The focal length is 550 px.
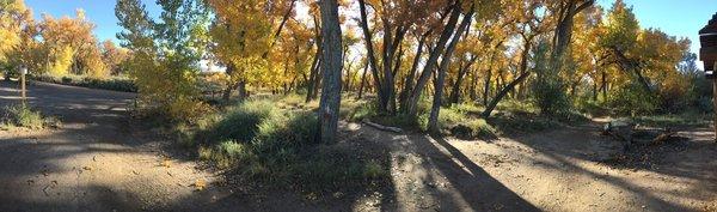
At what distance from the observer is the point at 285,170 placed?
36.7 feet

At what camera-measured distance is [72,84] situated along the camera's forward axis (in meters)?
32.3

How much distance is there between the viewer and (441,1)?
17.5 metres

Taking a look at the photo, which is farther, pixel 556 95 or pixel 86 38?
pixel 86 38

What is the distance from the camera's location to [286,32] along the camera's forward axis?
30688mm

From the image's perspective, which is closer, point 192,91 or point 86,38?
point 192,91

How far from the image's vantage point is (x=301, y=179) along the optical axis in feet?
35.8

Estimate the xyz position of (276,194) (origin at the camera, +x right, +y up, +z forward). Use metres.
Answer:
(-1.55, -1.67, 10.34)

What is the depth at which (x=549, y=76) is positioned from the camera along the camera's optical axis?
20.4 metres

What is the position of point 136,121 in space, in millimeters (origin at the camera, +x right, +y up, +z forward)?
(-6198, -434, 15266)

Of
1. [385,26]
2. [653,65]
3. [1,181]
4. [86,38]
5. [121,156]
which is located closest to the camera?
[1,181]

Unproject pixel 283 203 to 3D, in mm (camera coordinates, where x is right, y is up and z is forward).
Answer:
(-1366, -1770, 9984)

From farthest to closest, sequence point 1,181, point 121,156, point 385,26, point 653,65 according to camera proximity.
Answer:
1. point 653,65
2. point 385,26
3. point 121,156
4. point 1,181

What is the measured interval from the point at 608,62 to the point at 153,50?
29.9 m

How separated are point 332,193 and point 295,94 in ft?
79.2

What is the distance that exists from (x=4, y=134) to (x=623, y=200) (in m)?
12.5

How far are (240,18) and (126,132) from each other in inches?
300

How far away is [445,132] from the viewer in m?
16.1

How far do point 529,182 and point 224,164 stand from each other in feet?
21.0

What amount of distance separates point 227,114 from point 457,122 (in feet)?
23.5

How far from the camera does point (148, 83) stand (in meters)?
15.0

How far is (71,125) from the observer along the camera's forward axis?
44.9 ft
